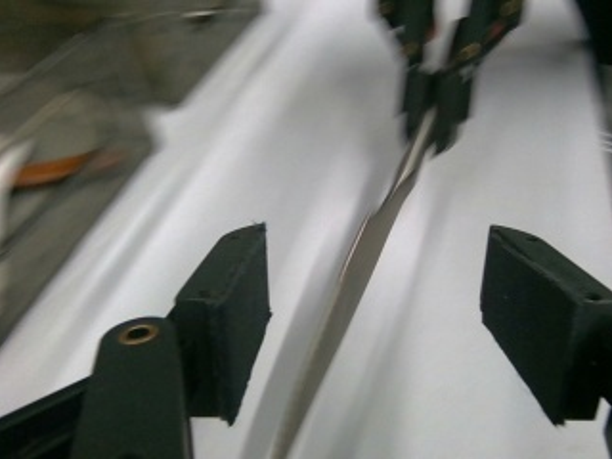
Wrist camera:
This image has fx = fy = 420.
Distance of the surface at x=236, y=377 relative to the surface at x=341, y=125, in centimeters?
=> Somewhere around 20.7 centimeters.
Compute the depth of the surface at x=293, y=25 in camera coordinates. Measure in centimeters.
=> Somewhere near 32.9 centimeters.
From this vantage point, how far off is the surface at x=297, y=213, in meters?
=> About 0.219 meters.
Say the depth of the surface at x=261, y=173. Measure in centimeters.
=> Its depth is about 23.7 centimeters.
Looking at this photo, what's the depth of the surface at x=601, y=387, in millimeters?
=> Its depth is about 67 millimeters.
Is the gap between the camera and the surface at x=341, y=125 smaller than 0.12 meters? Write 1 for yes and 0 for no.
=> 0
